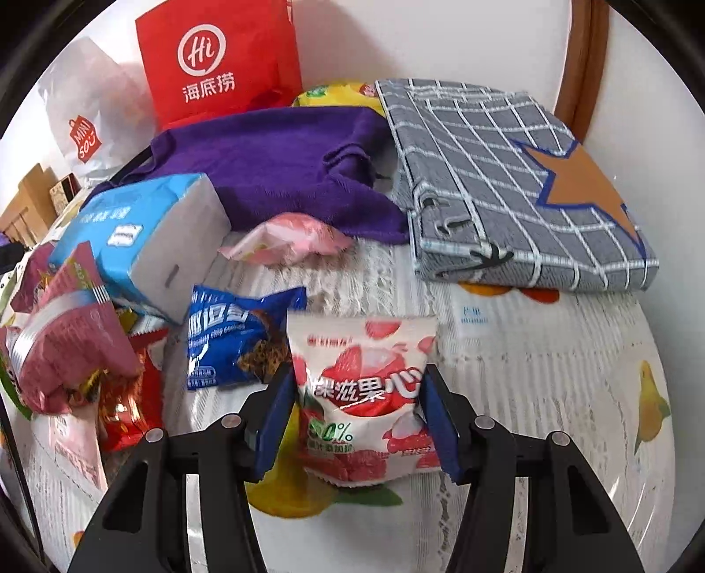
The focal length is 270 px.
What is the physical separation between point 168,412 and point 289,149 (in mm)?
273

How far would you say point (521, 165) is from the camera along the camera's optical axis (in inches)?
8.53

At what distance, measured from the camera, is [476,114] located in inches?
10.33

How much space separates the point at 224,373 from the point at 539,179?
0.30 metres

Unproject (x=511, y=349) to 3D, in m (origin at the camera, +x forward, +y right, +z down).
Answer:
(0.132, 0.085, 0.028)

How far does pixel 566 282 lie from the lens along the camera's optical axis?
139mm

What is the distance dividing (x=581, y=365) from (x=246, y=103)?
45.0cm

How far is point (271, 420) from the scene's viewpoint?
0.08 meters

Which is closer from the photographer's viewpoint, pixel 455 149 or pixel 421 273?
pixel 421 273

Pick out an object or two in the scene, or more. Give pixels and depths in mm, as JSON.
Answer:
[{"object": "grey checked cloth", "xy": [506, 176], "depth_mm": 198}, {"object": "strawberry packet", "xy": [364, 392], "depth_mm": 102}, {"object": "blue cookie packet", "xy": [233, 342], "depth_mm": 115}]

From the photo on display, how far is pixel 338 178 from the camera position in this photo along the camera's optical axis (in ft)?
0.51

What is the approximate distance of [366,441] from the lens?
9.8cm

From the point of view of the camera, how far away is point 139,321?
141 millimetres

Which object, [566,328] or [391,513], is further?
[566,328]

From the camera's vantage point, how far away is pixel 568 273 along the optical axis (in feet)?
0.45

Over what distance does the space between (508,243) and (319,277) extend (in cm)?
11.2

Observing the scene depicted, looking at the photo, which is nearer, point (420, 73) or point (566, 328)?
point (566, 328)

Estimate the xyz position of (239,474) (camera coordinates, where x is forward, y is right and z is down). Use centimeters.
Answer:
(5.8, -3.2, 4.8)
